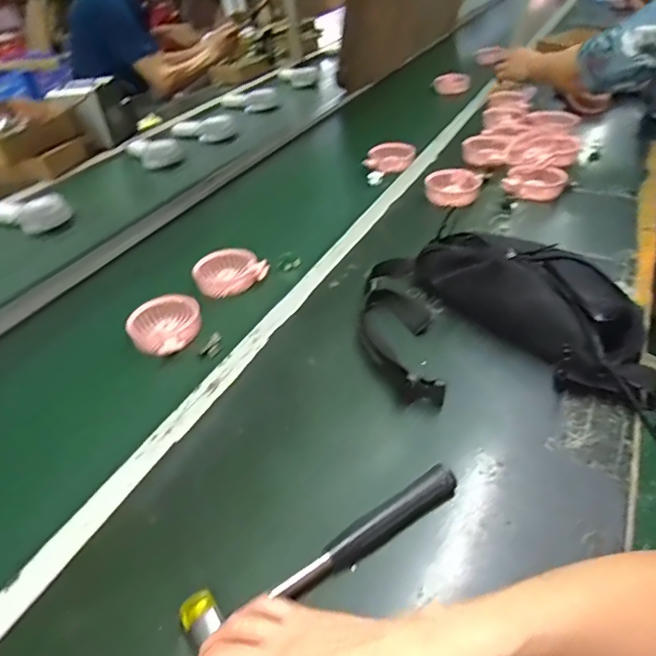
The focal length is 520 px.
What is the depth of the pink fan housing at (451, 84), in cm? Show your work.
Edge pixels: (431, 85), (470, 80)
True size ≈ 11.8 cm
Size in pixels = √((470 - 431)² + (85 - 80)²) = 39 px
Depth = focal length · true size / size in pixels = 520 · 11.8 / 39 = 157.3 cm
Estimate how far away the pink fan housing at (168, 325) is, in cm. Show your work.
Edge pixels: (124, 326), (201, 325)
True size ≈ 10.1 cm
Size in pixels = √((201 - 124)² + (326 - 325)²) = 77 px
Depth = focal length · true size / size in pixels = 520 · 10.1 / 77 = 68.2 cm
